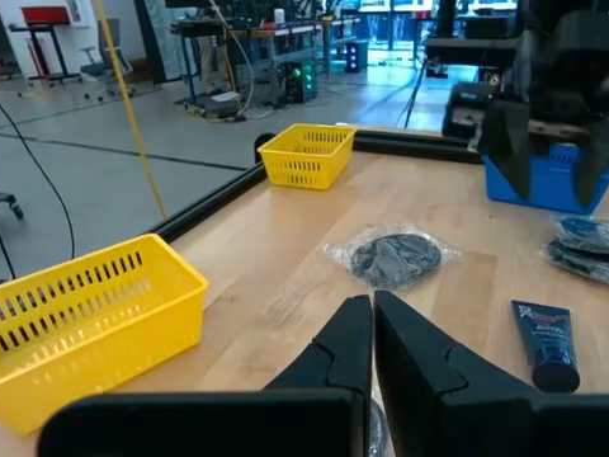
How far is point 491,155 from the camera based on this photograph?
0.34 meters

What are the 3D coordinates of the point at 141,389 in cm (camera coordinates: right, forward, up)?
(-11.4, 29.4, -11.3)

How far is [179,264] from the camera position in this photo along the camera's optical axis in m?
0.34

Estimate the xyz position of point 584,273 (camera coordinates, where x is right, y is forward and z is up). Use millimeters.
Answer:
(263, 368, -42)

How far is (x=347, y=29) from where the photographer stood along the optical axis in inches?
174.16

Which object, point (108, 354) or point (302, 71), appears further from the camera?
point (302, 71)

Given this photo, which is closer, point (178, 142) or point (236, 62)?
point (178, 142)

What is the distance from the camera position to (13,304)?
0.32 metres

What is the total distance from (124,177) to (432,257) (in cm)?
298.1

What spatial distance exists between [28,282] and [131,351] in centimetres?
10.7

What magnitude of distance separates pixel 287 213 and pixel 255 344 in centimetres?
23.7

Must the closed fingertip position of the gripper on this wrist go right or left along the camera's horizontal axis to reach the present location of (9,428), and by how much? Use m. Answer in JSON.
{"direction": "left", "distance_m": 0.197}

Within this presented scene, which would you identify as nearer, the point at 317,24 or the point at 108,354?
the point at 108,354

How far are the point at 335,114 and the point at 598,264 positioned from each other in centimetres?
342.9

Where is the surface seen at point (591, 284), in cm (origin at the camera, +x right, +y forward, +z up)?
(26.5, 36.0, -5.2)

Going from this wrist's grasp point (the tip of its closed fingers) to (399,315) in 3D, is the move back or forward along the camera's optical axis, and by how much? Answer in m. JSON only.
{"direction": "back", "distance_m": 0.020}

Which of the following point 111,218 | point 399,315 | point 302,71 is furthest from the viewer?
point 302,71

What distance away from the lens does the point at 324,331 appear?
0.267ft

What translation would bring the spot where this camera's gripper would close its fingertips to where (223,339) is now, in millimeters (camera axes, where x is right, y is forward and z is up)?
(-81, 224, -69)

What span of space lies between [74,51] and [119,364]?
5.51m

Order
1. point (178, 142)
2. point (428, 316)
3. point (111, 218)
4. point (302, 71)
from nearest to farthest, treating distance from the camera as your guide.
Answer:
point (428, 316) → point (111, 218) → point (178, 142) → point (302, 71)

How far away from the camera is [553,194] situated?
0.48 meters

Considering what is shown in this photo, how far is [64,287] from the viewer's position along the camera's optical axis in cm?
34.3

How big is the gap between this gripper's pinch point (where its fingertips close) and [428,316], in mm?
253

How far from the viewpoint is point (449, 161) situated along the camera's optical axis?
669 mm

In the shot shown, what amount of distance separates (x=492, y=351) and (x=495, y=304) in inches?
2.36

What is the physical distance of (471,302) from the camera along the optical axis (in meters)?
0.35
